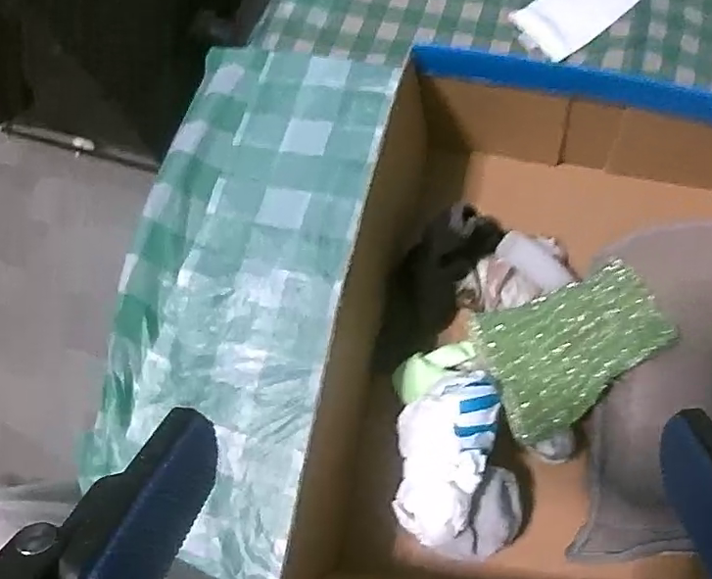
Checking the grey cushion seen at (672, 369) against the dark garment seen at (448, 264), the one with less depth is the grey cushion.
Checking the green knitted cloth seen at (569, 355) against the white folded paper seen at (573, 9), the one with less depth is the green knitted cloth.
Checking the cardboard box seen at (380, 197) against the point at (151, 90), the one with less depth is the cardboard box seen at (380, 197).
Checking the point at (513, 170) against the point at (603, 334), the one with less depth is the point at (603, 334).
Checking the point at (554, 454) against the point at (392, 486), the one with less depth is the point at (554, 454).
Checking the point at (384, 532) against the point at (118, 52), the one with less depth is the point at (384, 532).
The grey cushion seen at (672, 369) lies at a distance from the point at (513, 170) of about 18.4 centimeters.
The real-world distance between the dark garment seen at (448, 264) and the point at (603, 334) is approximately 10.1 centimeters.
